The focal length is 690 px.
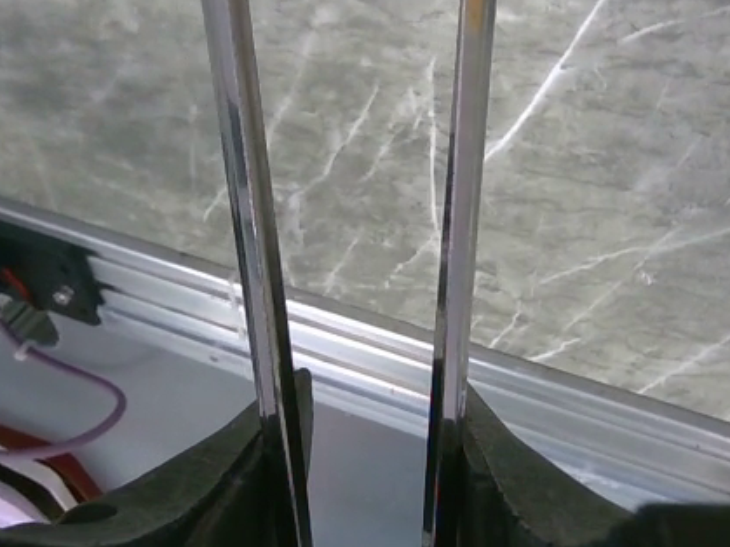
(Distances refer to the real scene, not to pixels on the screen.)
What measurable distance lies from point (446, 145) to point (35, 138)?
229 millimetres

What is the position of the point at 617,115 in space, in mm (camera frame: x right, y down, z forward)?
(87, -54, 232)

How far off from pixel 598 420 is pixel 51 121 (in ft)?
1.04

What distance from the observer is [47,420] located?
2.146 ft

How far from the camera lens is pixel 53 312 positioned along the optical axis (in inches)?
19.75

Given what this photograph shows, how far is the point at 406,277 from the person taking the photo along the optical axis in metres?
0.33

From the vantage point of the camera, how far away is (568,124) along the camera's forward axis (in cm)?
24.2

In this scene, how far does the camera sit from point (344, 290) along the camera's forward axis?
35.6 centimetres

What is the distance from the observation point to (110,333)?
0.49 m

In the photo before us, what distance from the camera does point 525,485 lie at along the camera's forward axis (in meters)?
0.08

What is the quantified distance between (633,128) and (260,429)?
182mm

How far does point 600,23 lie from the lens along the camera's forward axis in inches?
8.43

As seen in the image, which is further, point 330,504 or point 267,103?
point 330,504

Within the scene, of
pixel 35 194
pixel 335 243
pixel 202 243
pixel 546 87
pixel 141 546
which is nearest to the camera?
pixel 141 546

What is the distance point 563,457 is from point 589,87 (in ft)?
0.75

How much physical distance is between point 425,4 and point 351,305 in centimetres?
17.0

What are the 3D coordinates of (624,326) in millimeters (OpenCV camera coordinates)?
(115, 24, 297)

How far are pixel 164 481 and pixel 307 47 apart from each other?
0.21 meters

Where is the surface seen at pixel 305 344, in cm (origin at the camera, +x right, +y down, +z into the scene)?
(-3.4, 4.1, 40.1)

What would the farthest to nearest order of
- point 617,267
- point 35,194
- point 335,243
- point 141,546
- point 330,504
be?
point 330,504
point 35,194
point 335,243
point 617,267
point 141,546

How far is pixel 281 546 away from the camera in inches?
4.17

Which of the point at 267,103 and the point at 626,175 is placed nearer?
the point at 626,175

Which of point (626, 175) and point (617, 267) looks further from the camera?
point (617, 267)
